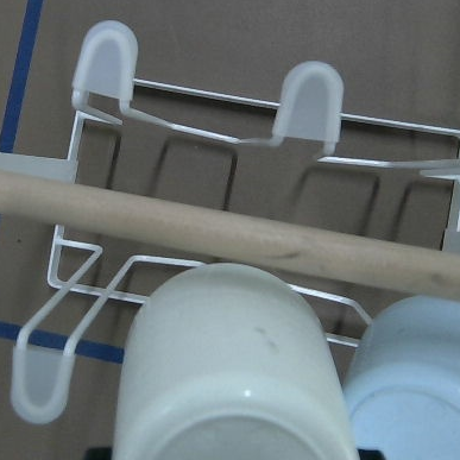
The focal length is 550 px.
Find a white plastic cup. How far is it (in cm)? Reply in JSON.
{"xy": [230, 377], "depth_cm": 12.9}
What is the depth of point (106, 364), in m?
0.339
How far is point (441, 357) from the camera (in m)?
0.177
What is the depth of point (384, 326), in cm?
21.0
